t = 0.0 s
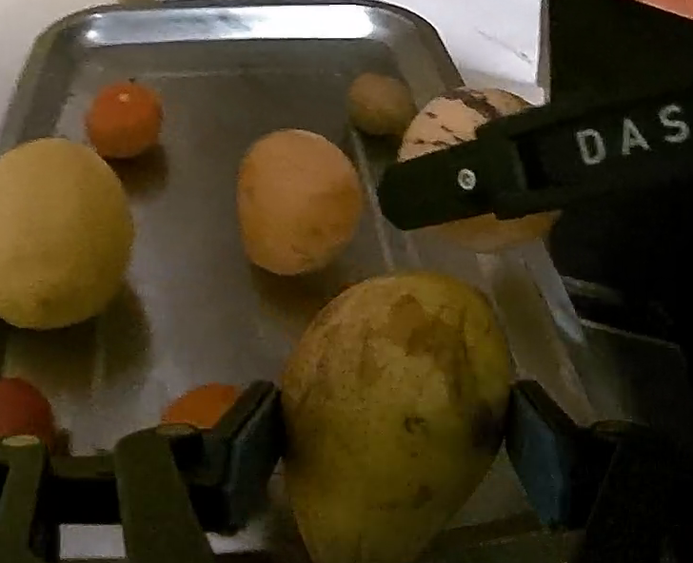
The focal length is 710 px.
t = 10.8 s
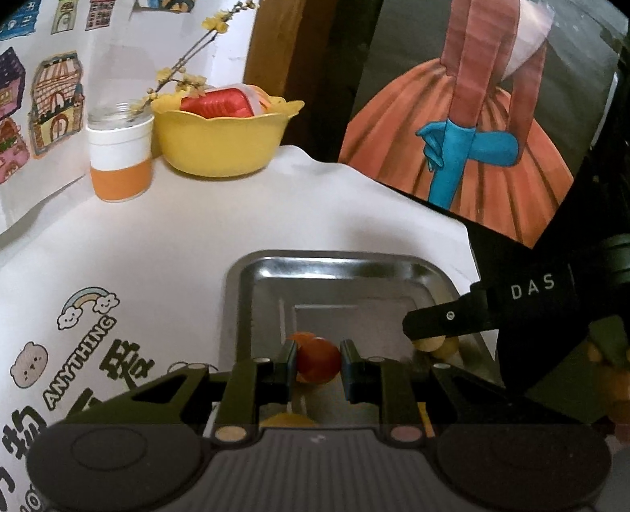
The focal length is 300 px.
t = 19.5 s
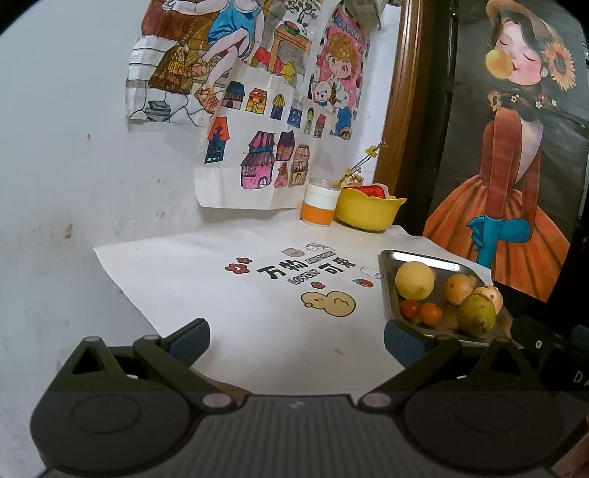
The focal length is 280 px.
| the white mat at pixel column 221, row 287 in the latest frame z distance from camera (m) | 0.300 |
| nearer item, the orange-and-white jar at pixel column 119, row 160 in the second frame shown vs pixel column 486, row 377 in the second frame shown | pixel column 486, row 377 in the second frame shown |
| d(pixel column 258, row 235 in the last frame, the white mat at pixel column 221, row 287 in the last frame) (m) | 0.211 |
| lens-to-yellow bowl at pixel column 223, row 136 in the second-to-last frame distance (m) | 0.310 |
